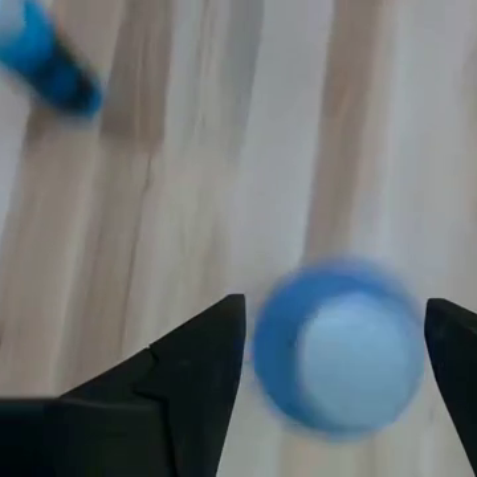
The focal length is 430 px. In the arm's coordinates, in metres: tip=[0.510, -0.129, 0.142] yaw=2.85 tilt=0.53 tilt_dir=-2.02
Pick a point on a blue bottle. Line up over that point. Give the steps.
Blue bottle: at (335, 346)
Where the gripper would land: (338, 313)
Offset right in the image ≈ -0.003 m
Offset up in the image ≈ -0.007 m
Image right, in the arm's axes = (cos(yaw), sin(yaw)) = (cos(2.85), sin(2.85)) = (-0.958, 0.287)
Image up, in the arm's axes = (-sin(yaw), cos(yaw)) = (-0.287, -0.958)
Move = offset right · image right + offset up · image up = -0.003 · (-0.958, 0.287) + (-0.007) · (-0.287, -0.958) = (0.005, 0.006) m
Goal = tip + move = (0.510, -0.129) + (0.005, 0.006) = (0.515, -0.123) m
Distance to move = √(0.005² + 0.006²) = 0.008 m
Already lined up (within 0.02 m)? 0.008 < 0.02, so yes
